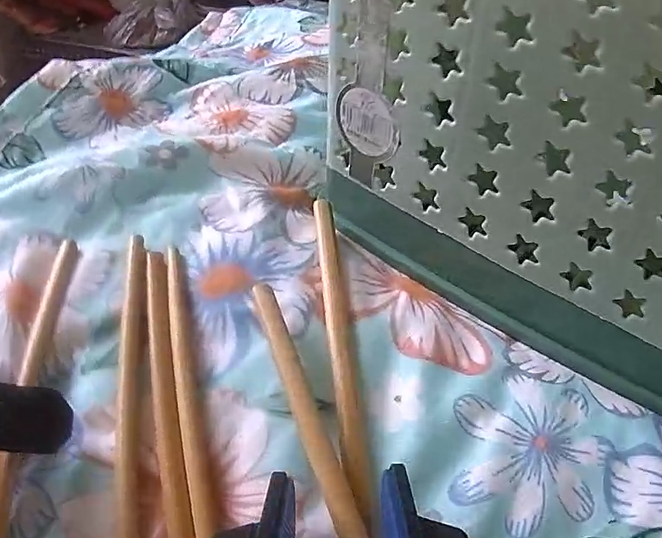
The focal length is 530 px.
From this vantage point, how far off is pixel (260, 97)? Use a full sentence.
The range from the camera to pixel (260, 97) is 26.2 centimetres.
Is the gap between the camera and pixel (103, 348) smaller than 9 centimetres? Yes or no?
no
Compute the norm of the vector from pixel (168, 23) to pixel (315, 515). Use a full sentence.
The distance of pixel (168, 23) from pixel (315, 515) is about 71.8 centimetres.
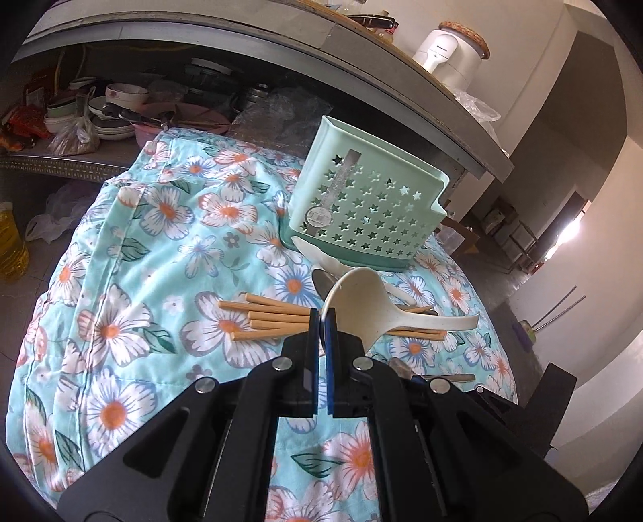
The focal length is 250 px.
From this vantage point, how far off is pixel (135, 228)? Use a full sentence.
The range from the camera to pixel (135, 228) is 17.4 centimetres.
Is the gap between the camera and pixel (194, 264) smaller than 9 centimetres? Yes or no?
no
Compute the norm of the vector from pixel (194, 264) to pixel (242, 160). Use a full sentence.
The distance of pixel (194, 264) from pixel (242, 160) is about 19.8 centimetres.
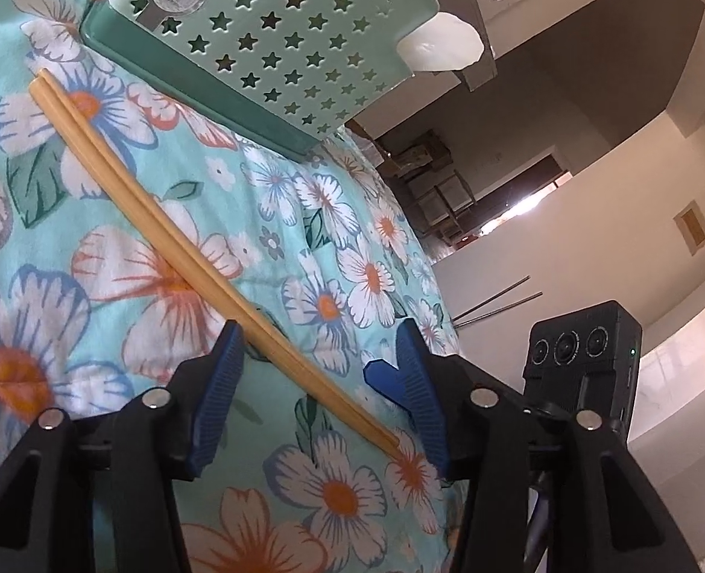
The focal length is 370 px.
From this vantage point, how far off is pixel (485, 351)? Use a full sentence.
The range from the camera to pixel (485, 351) is 236.8 centimetres.
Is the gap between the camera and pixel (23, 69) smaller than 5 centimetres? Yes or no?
no
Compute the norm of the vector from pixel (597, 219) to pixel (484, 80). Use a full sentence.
The distance of pixel (597, 219) from pixel (484, 80) is about 208.3 centimetres.
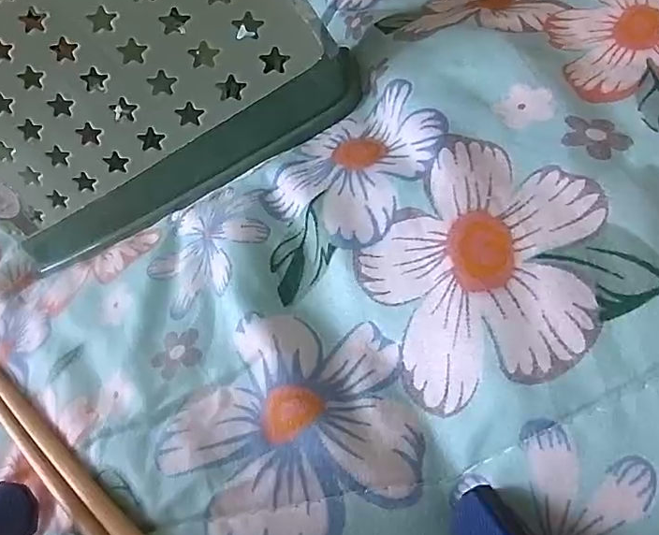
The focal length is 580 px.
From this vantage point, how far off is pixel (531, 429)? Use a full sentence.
The range from the camera to pixel (531, 429) is 10.5 centimetres.
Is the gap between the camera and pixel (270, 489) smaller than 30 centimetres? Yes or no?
yes
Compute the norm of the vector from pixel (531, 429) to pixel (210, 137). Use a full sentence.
The distance of pixel (531, 429) from pixel (210, 137) is about 15.7 centimetres.
